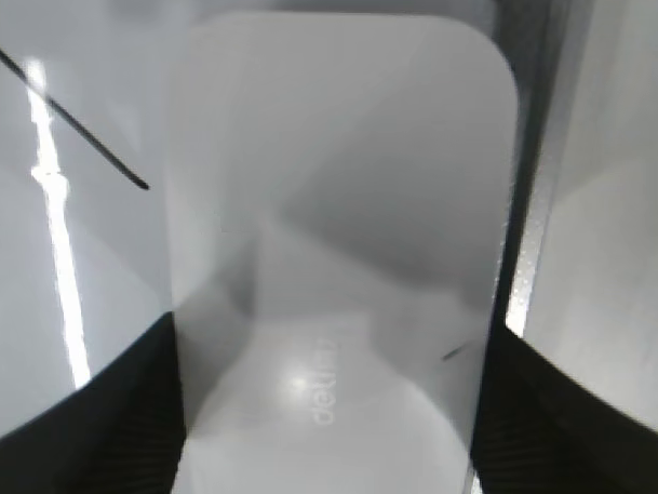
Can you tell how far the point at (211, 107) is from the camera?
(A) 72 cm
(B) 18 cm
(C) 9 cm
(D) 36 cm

C

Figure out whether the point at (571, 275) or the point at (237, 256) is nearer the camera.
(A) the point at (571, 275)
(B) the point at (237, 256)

B

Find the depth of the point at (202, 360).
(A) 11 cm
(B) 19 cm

A

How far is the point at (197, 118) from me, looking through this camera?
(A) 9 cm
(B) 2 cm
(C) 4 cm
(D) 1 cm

A

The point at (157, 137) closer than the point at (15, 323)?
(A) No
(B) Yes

B

